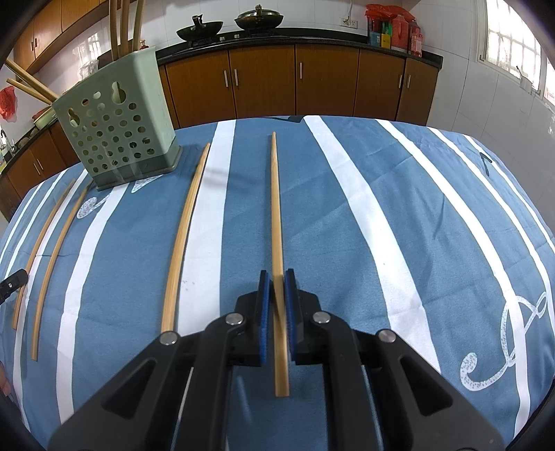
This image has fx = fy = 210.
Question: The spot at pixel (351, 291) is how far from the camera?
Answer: 4.8 in

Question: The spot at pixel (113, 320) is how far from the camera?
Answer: 4.3 in

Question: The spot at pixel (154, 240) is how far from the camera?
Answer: 6.1 in

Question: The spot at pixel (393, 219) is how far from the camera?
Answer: 6.3 in

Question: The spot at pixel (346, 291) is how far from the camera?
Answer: 4.9 in

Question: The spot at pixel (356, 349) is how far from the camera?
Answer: 2.4 in

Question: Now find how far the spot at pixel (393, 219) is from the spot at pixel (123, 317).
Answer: 8.8 in

